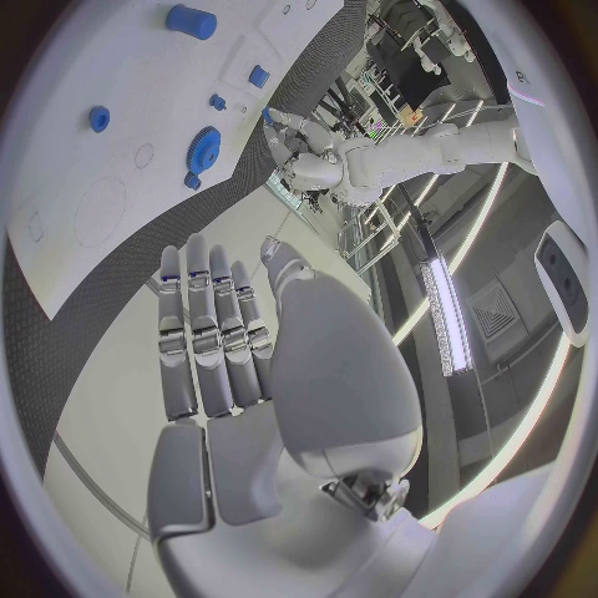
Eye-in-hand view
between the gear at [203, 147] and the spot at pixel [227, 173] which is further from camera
spot at pixel [227, 173]

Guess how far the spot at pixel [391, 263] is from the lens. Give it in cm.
380.0

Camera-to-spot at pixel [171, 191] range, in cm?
17.0

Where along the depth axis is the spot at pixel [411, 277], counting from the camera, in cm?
311.9

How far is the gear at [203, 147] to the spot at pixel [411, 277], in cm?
398.5

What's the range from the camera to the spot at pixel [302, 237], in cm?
128.5

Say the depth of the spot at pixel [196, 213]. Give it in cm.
28.1

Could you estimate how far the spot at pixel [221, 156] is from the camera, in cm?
23.5

